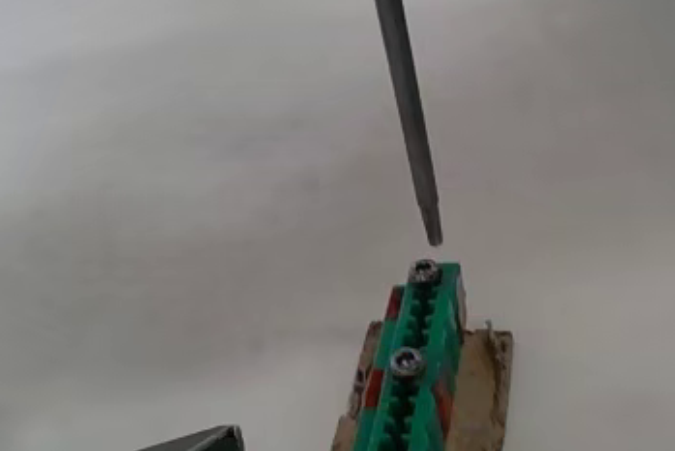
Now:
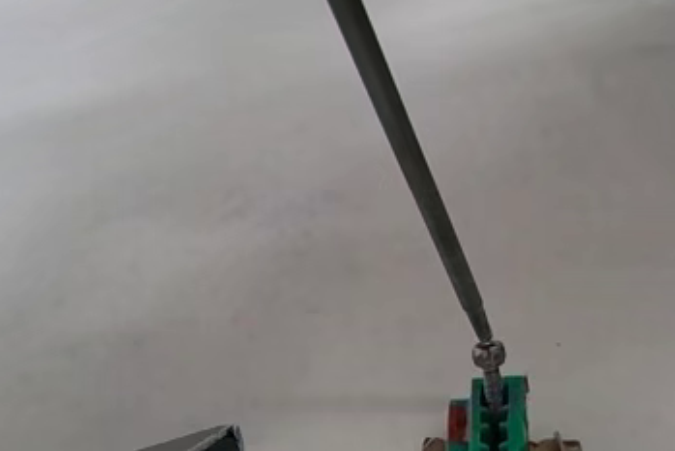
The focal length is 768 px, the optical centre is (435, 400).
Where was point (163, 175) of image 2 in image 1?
[142, 110]
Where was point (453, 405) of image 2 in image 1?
[394, 290]
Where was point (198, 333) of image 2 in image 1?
[165, 246]
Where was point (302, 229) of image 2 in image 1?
[268, 156]
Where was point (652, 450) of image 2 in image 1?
[571, 340]
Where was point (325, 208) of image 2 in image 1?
[291, 138]
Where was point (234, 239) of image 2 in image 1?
[205, 165]
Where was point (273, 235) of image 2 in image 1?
[241, 161]
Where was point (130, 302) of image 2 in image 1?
[105, 220]
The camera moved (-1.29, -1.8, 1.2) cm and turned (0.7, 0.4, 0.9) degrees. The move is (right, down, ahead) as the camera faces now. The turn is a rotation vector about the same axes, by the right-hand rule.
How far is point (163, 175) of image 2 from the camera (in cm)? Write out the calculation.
Same point in image 1: (142, 110)
Lens distortion: small
Corrected for the turn = (142, 110) rotated by (-0.7, -0.4, -0.9) degrees = (133, 125)
Parallax in y = 125 − 175 = -50 px
Pixels from centre = 125 − 400 = -275 px
Depth = (focal length × move down − pixels from centre × move ahead) / parallax = (768 × (-1.8) − (-275) × 1.2) / (-50) = (-1382.4 − (-330)) / (-50) = -1052.4 / (-50) = 21.0 cm
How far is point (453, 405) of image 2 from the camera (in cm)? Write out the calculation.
Same point in image 1: (394, 290)
Lens distortion: small
Corrected for the turn = (394, 290) rotated by (-0.7, -0.4, -0.9) degrees = (387, 300)
Parallax in y = 300 − 405 = -105 px
Pixels from centre = 300 − 400 = -100 px
Depth = (focal length × move down − pixels from centre × move ahead) / parallax = (768 × (-1.8) − (-100) × 1.2) / (-105) = (-1382.4 − (-120)) / (-105) = -1262.4 / (-105) = 12.0 cm
